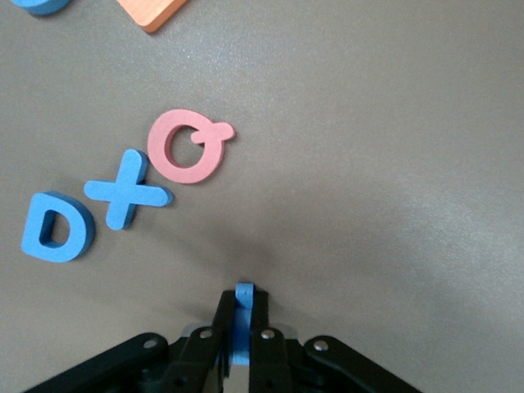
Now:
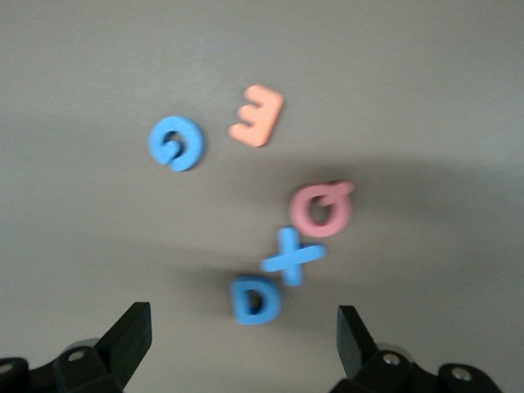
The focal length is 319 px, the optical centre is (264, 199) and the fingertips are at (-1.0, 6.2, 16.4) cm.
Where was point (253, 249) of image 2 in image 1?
[84, 162]
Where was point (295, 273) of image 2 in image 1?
[122, 213]
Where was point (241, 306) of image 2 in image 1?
[35, 229]
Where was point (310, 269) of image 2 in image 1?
[144, 216]
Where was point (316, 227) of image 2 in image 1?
[171, 165]
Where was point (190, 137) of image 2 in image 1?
out of view
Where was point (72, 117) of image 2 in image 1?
out of view
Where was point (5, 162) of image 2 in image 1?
out of view
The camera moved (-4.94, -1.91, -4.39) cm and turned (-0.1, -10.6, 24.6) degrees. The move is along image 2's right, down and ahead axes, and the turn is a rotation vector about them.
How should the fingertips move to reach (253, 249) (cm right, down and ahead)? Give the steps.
Match in image 1: (84, 162)
Lens distortion: small
Without the rotation = (84, 162) rotated by (0.1, 10.6, -24.6) degrees = (154, 225)
Shift in x = 154 - 253 = -99 px
Pixels from centre = 154 - 264 = -110 px
Depth = (focal length * move right - pixels from centre * move ahead) / shift = (319 * (-4.94) - (-110) * (-4.39)) / (-99) = (-1575.86 - 482.9) / (-99) = -2058.76 / (-99) = 20.8 cm
Right of the camera = (x - centre x) * depth / focal length = (253 - 264) * 20.8 / 319 = -0.7 cm
Down from the camera = (y - centre y) * depth / focal length = (249 - 199) * 20.8 / 319 = 3.3 cm
Offset = (right, down, depth) - fingertips = (-0.7, 3.3, 20.8) - (-1.0, 6.2, 16.4) = (0.3, -2.9, 4.4) cm
Would closing now pinch that exact spot? no
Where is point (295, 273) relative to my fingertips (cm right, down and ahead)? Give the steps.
Match in image 1: (122, 213)
Lens distortion: small
Without the rotation = (122, 213) rotated by (0.1, 10.6, -24.6) degrees = (204, 254)
Shift in x = 204 - 295 = -91 px
Pixels from centre = 204 - 264 = -60 px
Depth = (focal length * move right - pixels from centre * move ahead) / shift = (319 * (-4.94) - (-60) * (-4.39)) / (-91) = (-1575.86 - 263.4) / (-91) = -1839.26 / (-91) = 20.2 cm
Right of the camera = (x - centre x) * depth / focal length = (295 - 264) * 20.2 / 319 = 2.0 cm
Down from the camera = (y - centre y) * depth / focal length = (273 - 199) * 20.2 / 319 = 4.7 cm
Offset = (right, down, depth) - fingertips = (2.0, 4.7, 20.2) - (-1.0, 6.2, 16.4) = (3.0, -1.5, 3.8) cm
Would closing now pinch that exact spot? no
